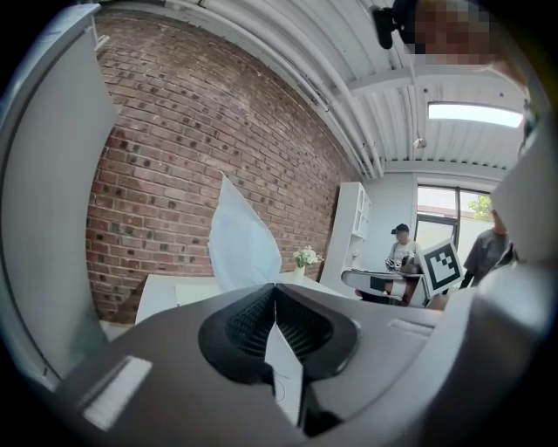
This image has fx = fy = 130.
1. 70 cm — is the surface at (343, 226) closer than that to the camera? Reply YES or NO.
NO.
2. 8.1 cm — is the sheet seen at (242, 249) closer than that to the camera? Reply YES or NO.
NO.
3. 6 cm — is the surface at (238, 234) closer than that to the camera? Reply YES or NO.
NO.
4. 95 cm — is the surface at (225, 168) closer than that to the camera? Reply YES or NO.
YES.
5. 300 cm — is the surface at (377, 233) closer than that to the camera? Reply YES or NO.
YES.
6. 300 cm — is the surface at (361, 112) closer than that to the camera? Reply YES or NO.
YES.
